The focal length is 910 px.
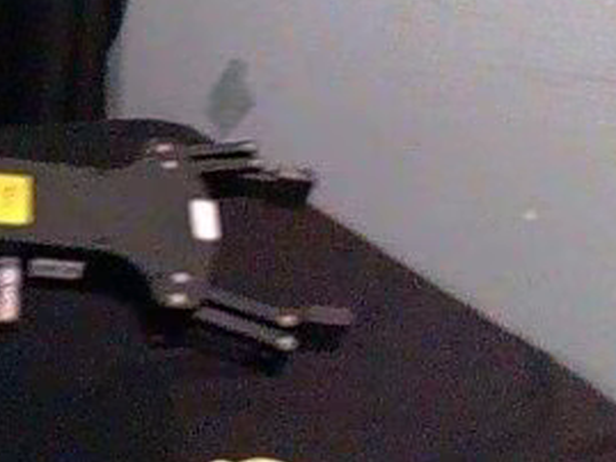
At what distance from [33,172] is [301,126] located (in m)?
0.419

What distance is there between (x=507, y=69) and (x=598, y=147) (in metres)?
0.079

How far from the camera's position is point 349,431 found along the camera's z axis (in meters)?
0.462

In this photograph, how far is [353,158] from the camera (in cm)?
69.0

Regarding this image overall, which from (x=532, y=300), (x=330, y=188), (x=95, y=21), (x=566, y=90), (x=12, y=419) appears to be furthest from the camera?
(x=95, y=21)

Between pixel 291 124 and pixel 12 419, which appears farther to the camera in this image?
pixel 291 124

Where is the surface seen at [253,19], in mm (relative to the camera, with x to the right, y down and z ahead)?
(-48, -180, 766)

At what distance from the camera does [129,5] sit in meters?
0.927

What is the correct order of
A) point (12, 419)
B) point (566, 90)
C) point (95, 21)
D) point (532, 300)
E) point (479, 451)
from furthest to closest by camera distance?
point (95, 21) → point (532, 300) → point (566, 90) → point (479, 451) → point (12, 419)

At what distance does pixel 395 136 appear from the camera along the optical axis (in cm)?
65.5

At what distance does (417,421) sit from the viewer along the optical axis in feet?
1.572

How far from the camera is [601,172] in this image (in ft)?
1.742

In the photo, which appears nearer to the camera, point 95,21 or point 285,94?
point 285,94

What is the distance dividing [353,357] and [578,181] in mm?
167

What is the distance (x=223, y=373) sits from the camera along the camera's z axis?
489mm

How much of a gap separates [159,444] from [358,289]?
0.724 ft

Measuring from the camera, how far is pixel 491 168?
591 millimetres

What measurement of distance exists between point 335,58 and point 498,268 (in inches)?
8.21

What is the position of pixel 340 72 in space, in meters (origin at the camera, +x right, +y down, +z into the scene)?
(0.023, -0.121, 0.690)

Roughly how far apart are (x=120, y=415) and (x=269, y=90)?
39.0 cm

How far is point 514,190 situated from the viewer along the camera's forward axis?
0.581 m

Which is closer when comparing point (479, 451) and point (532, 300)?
point (479, 451)

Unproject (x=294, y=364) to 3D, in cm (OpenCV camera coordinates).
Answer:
(-0.9, 7.5, 51.0)
